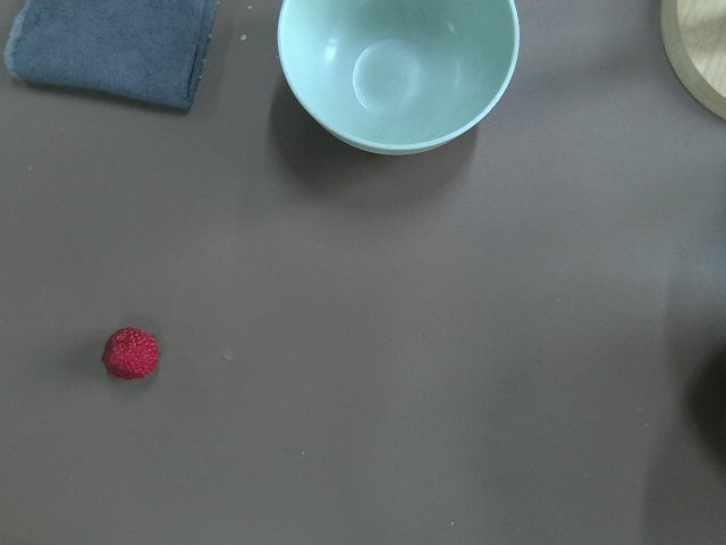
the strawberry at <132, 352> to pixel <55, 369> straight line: 68 mm
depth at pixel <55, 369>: 331 mm
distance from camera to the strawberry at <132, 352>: 305 mm
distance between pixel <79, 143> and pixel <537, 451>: 353 mm
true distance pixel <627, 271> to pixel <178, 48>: 321 mm
